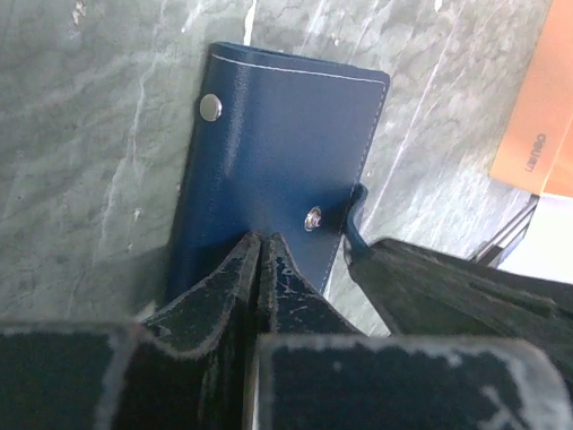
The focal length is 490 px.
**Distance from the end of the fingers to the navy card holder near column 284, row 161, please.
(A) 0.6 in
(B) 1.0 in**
B

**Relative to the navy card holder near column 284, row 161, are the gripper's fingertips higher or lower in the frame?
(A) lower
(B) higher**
A

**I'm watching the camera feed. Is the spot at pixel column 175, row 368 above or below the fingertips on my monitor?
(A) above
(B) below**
B

